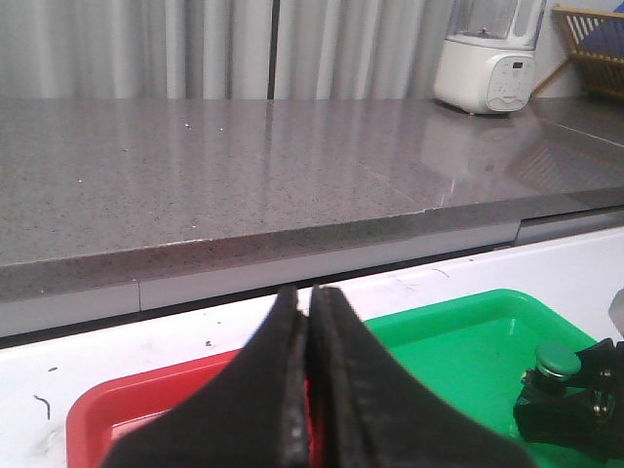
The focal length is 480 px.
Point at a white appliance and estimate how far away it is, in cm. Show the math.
Position in the image: (487, 69)
Opposite edges: (443, 48), (535, 61)
Size in the image = √((535 − 443)² + (61 − 48)²) = 93 px
Physical size ≈ 24.0 cm
Distance from the camera = focal length × physical size / size in the image = 480 × 24.0 / 93 = 123.9 cm
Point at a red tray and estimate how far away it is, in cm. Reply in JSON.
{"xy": [147, 409], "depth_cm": 42.2}
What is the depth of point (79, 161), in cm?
69.8
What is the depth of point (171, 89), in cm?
109.6
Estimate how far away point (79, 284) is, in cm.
48.9
